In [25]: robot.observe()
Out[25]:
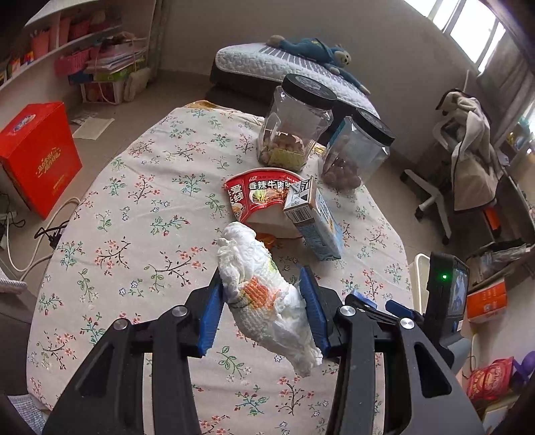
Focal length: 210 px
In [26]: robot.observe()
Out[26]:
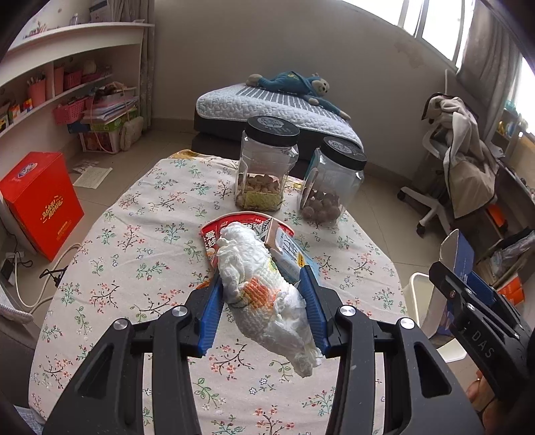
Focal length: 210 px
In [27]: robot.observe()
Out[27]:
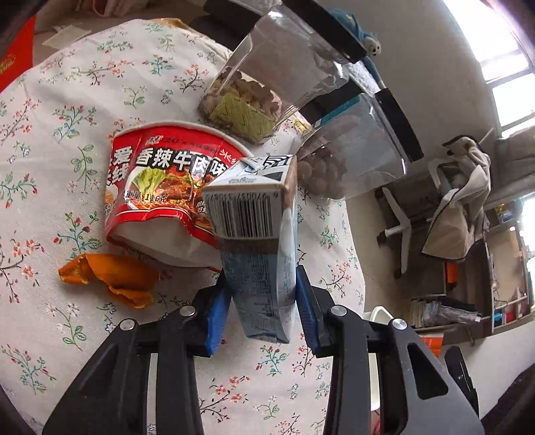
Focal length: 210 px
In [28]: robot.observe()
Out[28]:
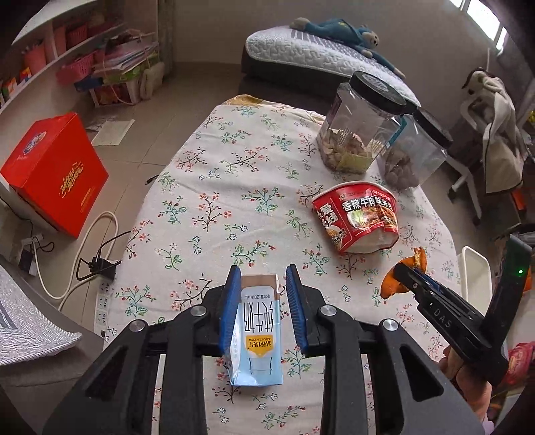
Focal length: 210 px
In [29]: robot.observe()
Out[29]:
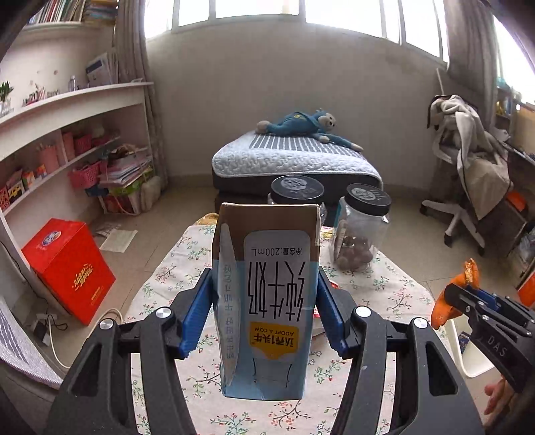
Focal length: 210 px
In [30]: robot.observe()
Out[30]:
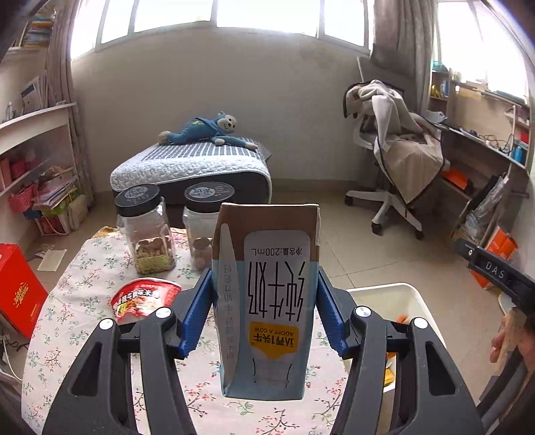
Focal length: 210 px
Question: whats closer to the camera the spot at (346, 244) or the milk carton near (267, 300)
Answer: The milk carton near (267, 300).

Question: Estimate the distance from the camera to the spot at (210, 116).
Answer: 103.7 cm.

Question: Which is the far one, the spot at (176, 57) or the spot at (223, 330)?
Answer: The spot at (176, 57).

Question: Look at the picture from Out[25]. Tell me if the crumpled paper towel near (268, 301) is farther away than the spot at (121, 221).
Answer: No.

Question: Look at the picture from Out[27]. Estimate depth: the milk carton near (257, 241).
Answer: 8.2 cm.

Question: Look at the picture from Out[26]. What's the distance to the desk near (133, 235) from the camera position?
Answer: 30.9 cm.

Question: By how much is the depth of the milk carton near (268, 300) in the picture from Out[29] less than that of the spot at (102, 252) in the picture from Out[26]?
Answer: 17.1 cm.

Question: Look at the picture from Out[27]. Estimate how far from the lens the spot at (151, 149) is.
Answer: 11.3 cm.

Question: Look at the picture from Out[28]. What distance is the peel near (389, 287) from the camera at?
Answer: 18.5 cm.

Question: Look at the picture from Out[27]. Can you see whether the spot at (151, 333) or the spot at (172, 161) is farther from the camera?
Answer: The spot at (172, 161).

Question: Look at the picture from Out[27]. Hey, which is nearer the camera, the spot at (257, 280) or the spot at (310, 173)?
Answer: The spot at (257, 280).

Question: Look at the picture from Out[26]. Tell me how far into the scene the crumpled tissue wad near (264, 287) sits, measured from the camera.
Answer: 10.0 cm.

